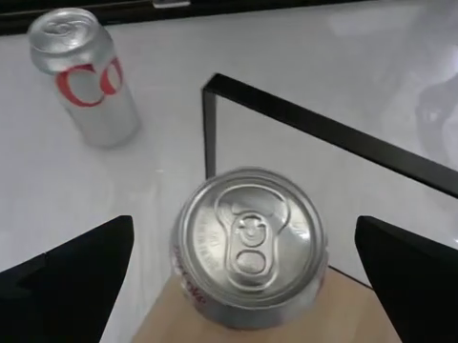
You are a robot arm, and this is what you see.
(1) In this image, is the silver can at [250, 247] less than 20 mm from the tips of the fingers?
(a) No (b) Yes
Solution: (b) Yes
